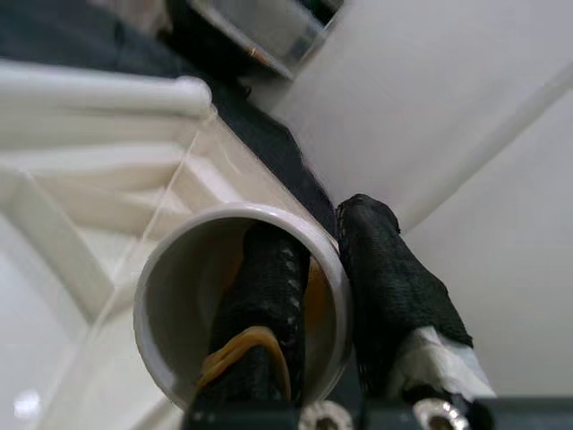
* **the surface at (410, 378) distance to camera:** 7 cm
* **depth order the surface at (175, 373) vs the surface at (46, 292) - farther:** the surface at (46, 292)
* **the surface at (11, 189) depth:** 23 cm
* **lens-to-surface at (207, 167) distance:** 45 cm
